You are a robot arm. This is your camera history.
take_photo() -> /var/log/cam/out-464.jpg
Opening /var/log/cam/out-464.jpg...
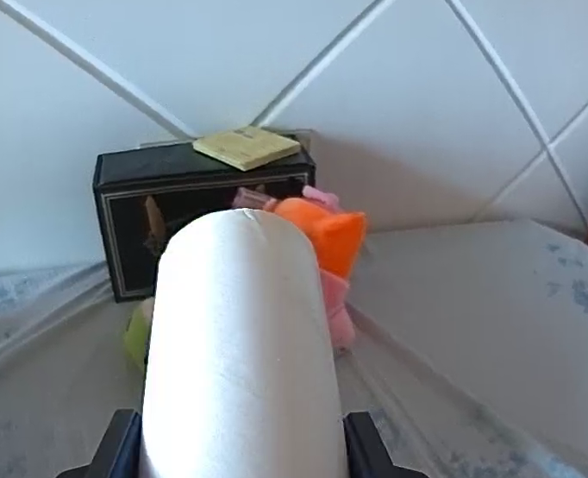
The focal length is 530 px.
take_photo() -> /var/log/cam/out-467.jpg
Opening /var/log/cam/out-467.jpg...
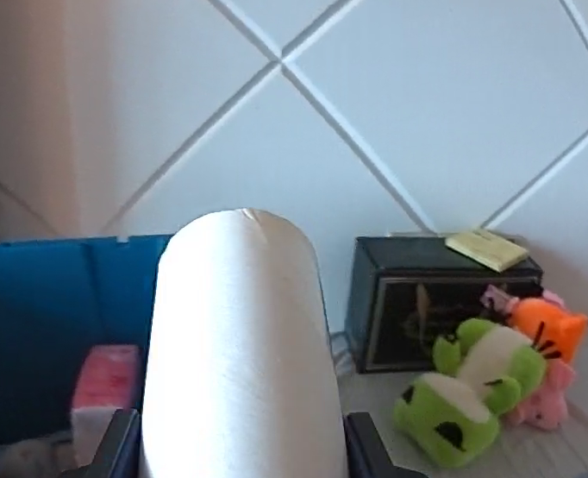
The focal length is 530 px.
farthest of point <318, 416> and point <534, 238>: Point <534, 238>.
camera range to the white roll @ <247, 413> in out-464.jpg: 0.097 metres.
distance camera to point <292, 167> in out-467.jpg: 0.785 metres.
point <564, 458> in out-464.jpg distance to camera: 0.509 metres.
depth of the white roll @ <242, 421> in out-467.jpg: 0.096 metres.
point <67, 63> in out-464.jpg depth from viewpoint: 0.649 metres.
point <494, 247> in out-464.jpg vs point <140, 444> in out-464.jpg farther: Point <494, 247> in out-464.jpg.
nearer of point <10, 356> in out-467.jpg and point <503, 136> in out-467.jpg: Point <10, 356> in out-467.jpg.
